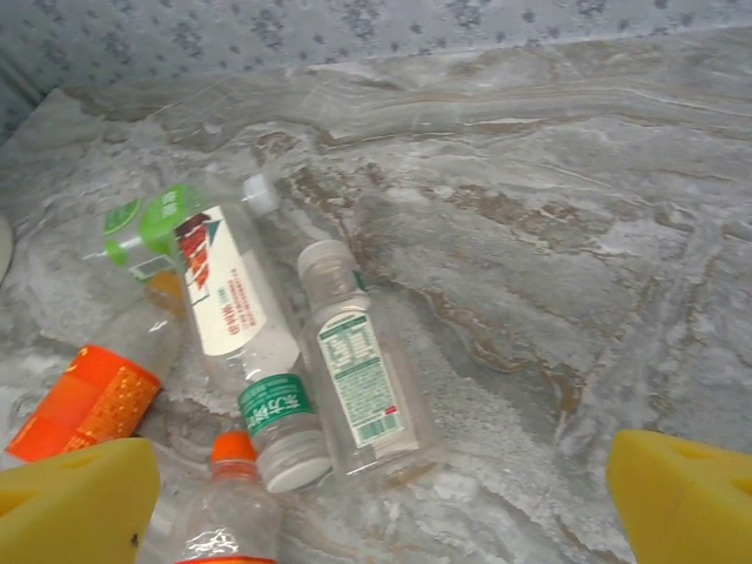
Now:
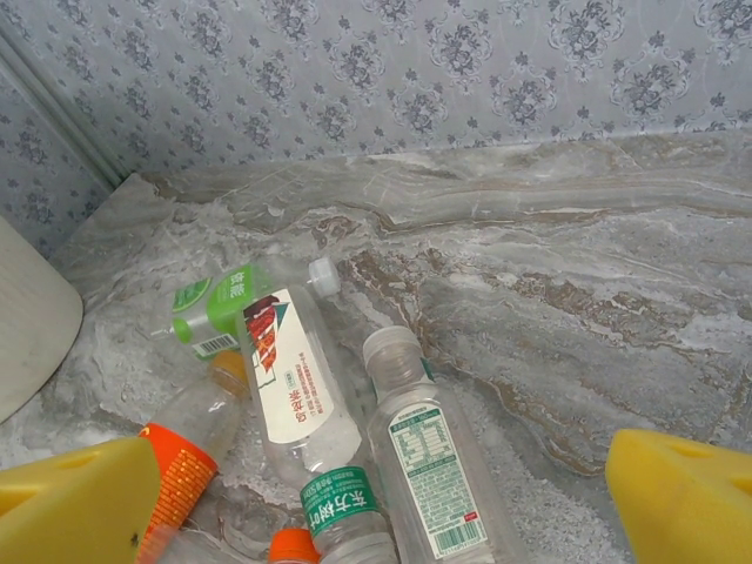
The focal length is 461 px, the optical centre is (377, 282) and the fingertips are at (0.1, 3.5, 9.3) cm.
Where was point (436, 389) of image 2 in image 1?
[369, 300]
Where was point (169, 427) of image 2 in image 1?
[110, 348]
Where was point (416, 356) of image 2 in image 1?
[349, 269]
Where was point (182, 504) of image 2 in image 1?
[127, 418]
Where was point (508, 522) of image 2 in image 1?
[428, 414]
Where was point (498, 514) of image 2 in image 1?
[418, 407]
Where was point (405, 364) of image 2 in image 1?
[341, 278]
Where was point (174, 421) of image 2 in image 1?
[115, 342]
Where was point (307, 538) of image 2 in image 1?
[245, 439]
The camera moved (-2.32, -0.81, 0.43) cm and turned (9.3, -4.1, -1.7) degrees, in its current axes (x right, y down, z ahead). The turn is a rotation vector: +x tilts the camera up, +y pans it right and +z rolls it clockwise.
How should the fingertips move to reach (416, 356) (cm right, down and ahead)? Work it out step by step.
Same point in image 1: (349, 269)
Lens distortion: small
Without the rotation = (349, 269) rotated by (-9.3, 4.1, 1.7) degrees = (381, 344)
Disparity in x = 381 - 416 = -35 px
Pixels from centre = 381 - 377 = 4 px
Depth = (focal length × move right - pixels from centre × move ahead) / disparity = (461 × (-2.32) - 4 × 0.43) / (-35) = (-1069.52 - 1.72) / (-35) = -1071.24 / (-35) = 30.6 cm
Right of the camera = (x - centre x) × depth / focal length = (416 - 377) × 30.6 / 461 = 2.6 cm
Down from the camera = (y - centre y) × depth / focal length = (356 - 282) × 30.6 / 461 = 4.9 cm
Offset = (right, down, depth) - fingertips = (2.6, 4.9, 30.6) - (0.1, 3.5, 9.3) = (2.5, 1.4, 21.3) cm
Would the fingertips close on that exact spot? no
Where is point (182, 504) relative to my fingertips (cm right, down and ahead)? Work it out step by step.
Same point in image 1: (127, 418)
Lens distortion: small
Without the rotation = (127, 418) rotated by (-9.3, 4.1, 1.7) degrees = (149, 490)
Disparity in x = 149 - 182 = -33 px
Pixels from centre = 149 - 377 = -228 px
Depth = (focal length × move right - pixels from centre × move ahead) / disparity = (461 × (-2.32) - (-228) × 0.43) / (-33) = (-1069.52 - (-98.04)) / (-33) = -971.48 / (-33) = 29.4 cm
Right of the camera ≈ -12.6 cm
Down from the camera ≈ 14.4 cm
Offset = (right, down, depth) - fingertips = (-12.6, 14.4, 29.4) - (0.1, 3.5, 9.3) = (-12.7, 10.9, 20.1) cm
Would the fingertips close on that exact spot? no
